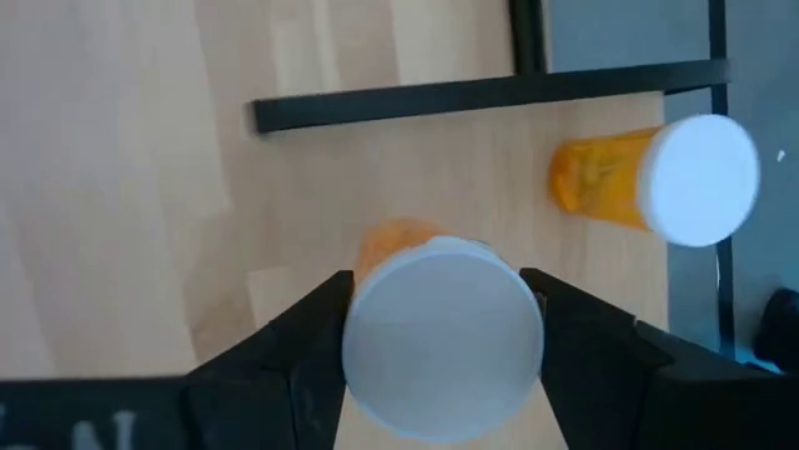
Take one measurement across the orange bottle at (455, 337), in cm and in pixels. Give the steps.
Physical span ≈ 4.3 cm
Edges: (347, 316), (542, 354)
Span in pixels = √((542 − 347)² + (354 − 316)²) = 199 px
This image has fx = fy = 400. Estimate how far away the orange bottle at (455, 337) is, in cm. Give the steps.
Depth = focal length × physical span / span in pixels = 400 × 4.3 / 199 = 8.6 cm
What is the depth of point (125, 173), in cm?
28.4
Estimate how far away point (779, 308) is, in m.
1.53
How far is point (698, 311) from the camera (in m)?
1.49
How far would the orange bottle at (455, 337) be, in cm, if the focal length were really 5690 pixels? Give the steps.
Depth = focal length × physical span / span in pixels = 5690 × 4.3 / 199 = 122.9 cm
